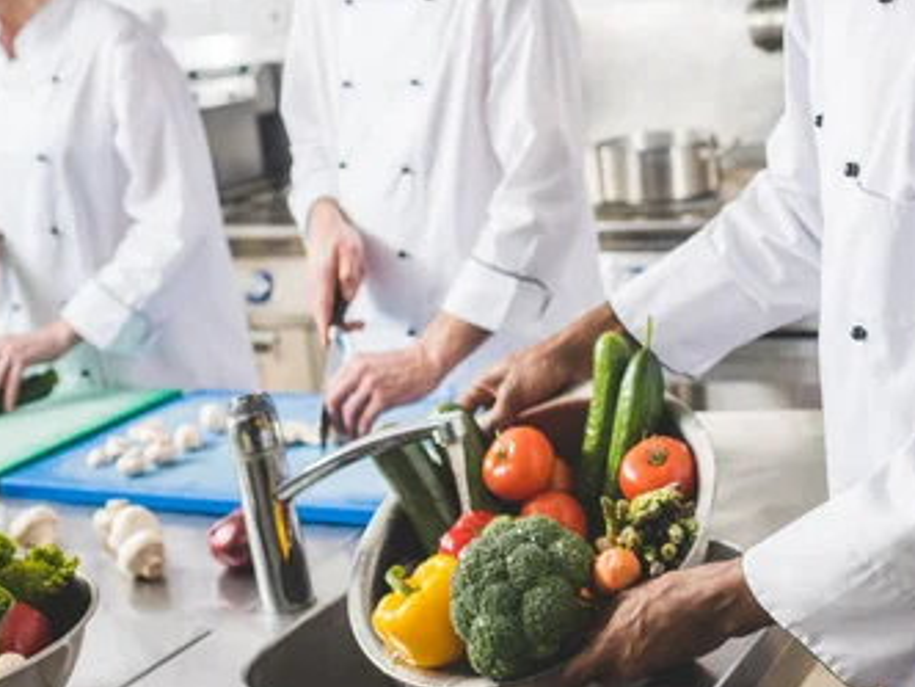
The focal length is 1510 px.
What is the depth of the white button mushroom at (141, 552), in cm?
170.3
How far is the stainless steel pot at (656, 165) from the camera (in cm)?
387.1
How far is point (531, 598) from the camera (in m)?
1.262
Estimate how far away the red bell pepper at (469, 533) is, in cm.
143.2
